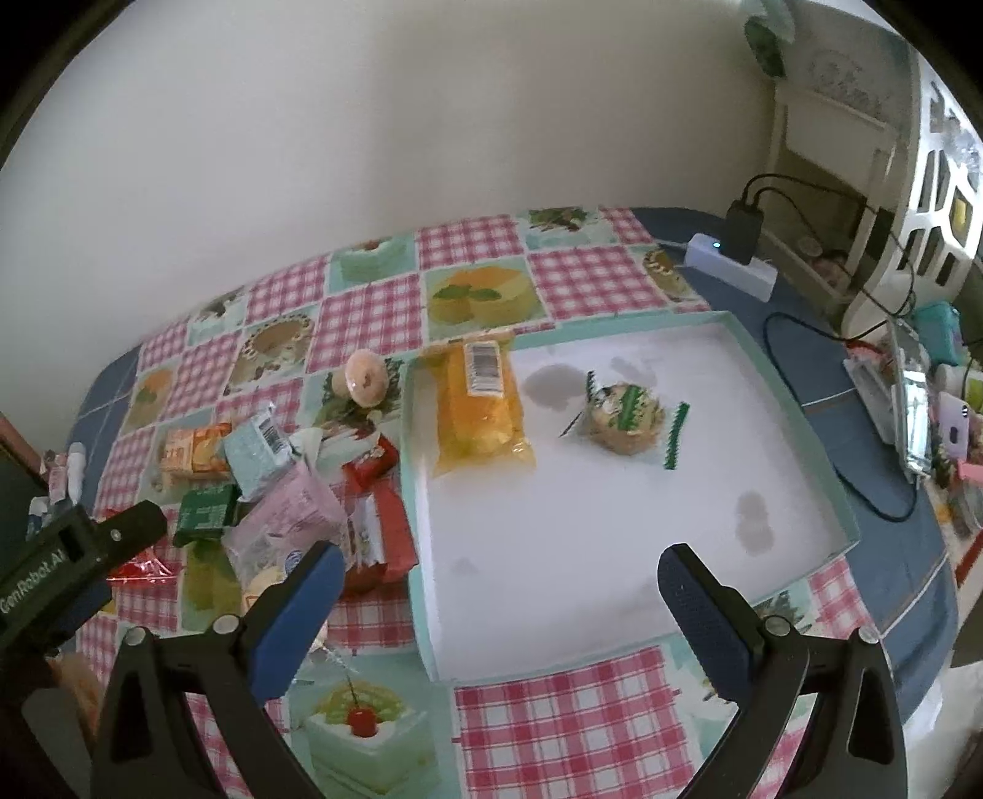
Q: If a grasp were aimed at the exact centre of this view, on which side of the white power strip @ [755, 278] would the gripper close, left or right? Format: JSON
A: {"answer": "left"}
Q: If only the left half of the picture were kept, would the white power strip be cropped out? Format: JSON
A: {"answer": "yes"}
